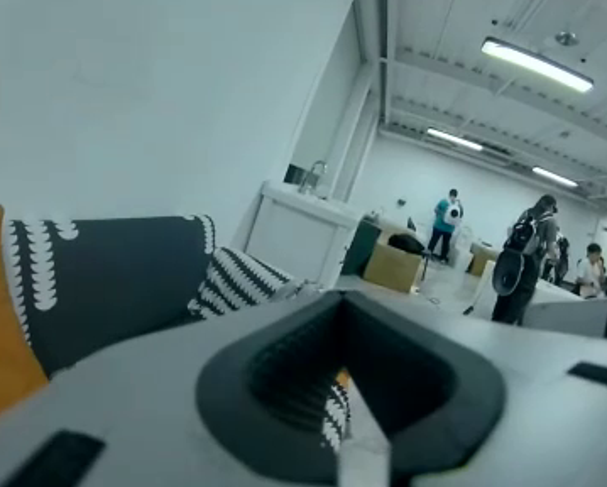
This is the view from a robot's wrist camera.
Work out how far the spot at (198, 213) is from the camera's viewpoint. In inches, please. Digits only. 32.9
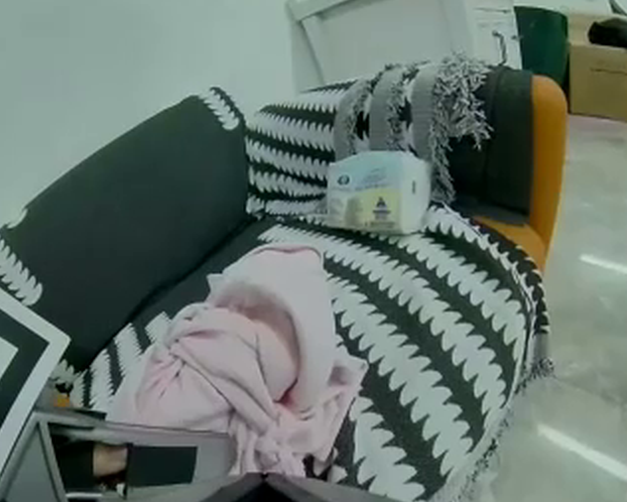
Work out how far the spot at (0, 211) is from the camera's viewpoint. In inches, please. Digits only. 14.8
